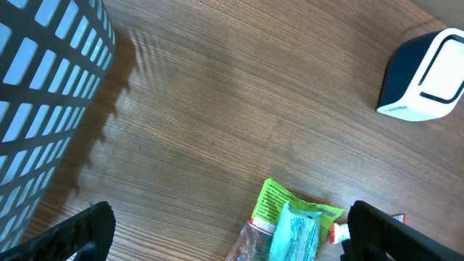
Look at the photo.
Measured along the approach axis, the fingertips are short of the white barcode scanner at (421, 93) by 25 cm.
Relative to the gripper, the green packet is on the right.
Aligning the TCP with the white barcode scanner requires a shift to the right.
Along the tool axis, the green packet sits beyond the tool tip by 19 cm.
